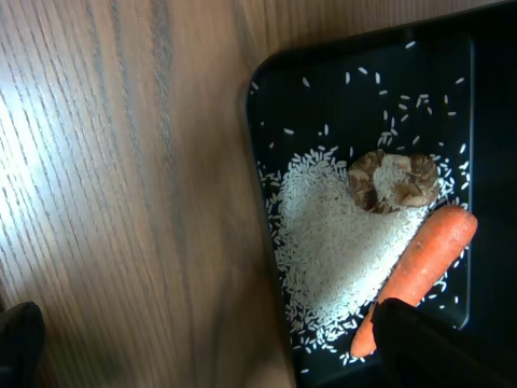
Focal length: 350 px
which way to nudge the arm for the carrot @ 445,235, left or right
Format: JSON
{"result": "right"}
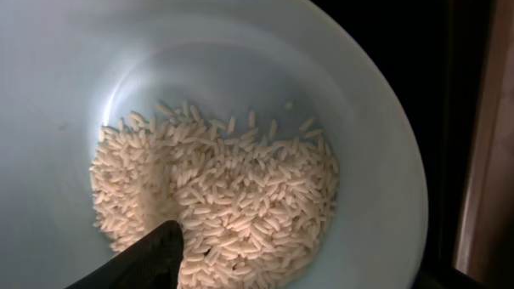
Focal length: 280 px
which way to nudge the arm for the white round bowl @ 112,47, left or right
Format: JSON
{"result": "left"}
